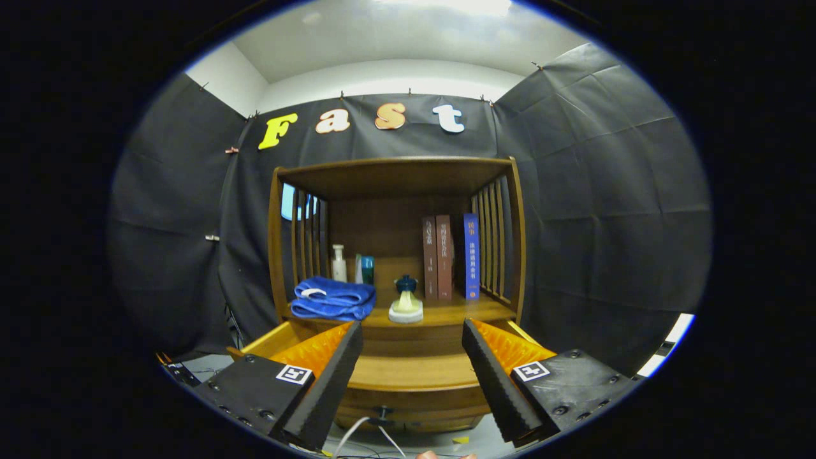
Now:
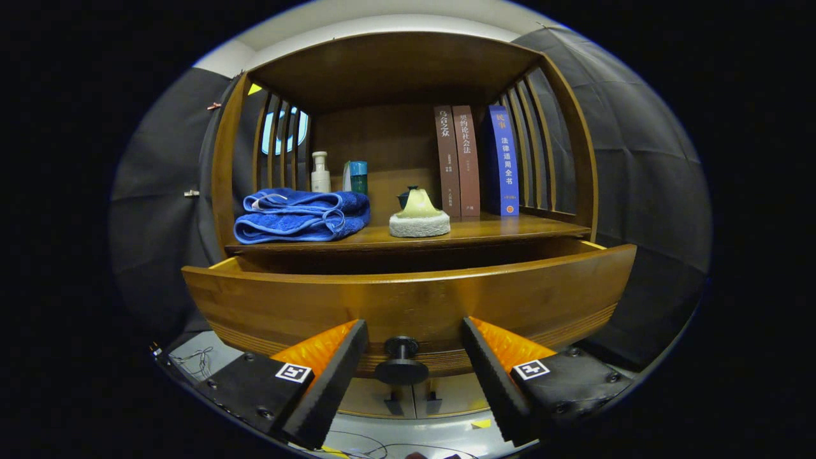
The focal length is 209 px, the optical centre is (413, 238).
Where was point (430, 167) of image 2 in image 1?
[420, 254]
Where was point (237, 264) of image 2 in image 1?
[291, 328]
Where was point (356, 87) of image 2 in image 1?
[364, 190]
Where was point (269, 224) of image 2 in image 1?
[316, 308]
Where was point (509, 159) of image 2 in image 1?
[474, 259]
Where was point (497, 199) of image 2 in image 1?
[463, 289]
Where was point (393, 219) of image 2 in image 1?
[390, 312]
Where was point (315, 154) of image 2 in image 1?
[335, 246]
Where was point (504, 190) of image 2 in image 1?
[468, 283]
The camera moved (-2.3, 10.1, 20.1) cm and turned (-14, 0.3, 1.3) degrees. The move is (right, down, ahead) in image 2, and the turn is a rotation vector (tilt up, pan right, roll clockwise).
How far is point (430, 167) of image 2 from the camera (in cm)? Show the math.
Match in image 1: (420, 254)
Lens distortion: too large to triangulate
Depth ≈ 52.1 cm
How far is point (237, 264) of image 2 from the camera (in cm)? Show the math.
Match in image 1: (291, 328)
Lens distortion: too large to triangulate
Depth ≈ 22.0 cm
